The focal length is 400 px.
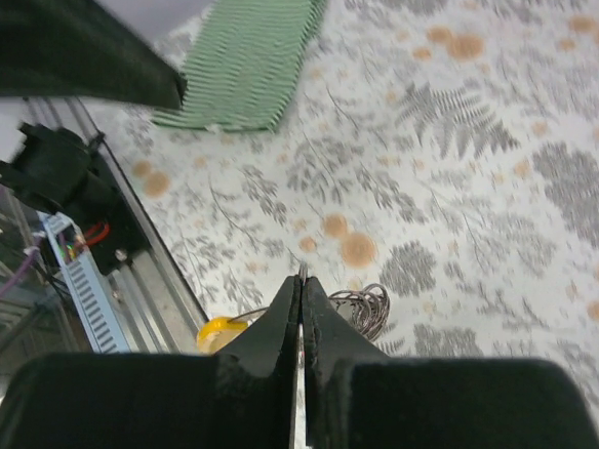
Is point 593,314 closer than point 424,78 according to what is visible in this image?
Yes

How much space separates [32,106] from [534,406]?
0.825m

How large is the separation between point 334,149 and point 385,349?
0.249m

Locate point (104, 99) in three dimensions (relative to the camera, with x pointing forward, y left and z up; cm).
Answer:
(11.3, 5.5, 3.5)

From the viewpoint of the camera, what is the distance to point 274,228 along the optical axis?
18.96 inches

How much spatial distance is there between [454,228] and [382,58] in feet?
0.867

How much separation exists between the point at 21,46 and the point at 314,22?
557mm

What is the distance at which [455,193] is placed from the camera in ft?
1.469

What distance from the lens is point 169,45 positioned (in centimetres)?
65.8

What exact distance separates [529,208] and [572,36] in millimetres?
250

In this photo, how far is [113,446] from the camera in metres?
0.030

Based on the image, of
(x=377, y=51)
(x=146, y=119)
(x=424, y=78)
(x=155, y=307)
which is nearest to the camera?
(x=155, y=307)

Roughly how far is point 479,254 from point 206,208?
326 millimetres

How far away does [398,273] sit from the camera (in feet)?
1.398

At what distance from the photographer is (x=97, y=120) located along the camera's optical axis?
0.628m

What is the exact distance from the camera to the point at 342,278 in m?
0.438

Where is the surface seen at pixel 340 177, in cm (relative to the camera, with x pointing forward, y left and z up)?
(48.9, -4.9, 5.6)

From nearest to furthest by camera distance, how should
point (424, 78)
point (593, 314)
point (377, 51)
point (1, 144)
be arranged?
1. point (593, 314)
2. point (1, 144)
3. point (424, 78)
4. point (377, 51)

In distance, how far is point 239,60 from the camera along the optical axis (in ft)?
1.942

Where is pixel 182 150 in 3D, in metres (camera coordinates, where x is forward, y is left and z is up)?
(0.563, 0.163, 0.103)

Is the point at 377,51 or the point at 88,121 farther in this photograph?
the point at 88,121

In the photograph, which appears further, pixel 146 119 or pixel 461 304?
pixel 146 119

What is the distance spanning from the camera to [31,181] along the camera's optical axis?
0.415 meters
